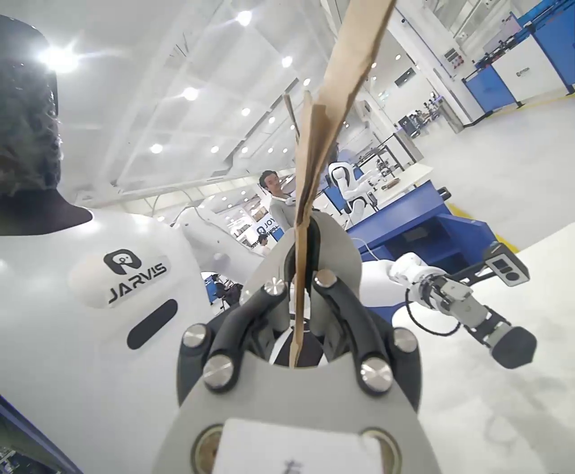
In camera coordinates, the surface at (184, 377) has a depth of 60 mm.
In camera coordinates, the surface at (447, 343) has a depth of 493 mm.
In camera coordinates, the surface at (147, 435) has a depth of 203 mm.
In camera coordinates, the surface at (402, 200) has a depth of 1255 mm.
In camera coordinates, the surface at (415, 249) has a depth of 1195 mm.
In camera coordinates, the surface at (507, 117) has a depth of 3890 mm.
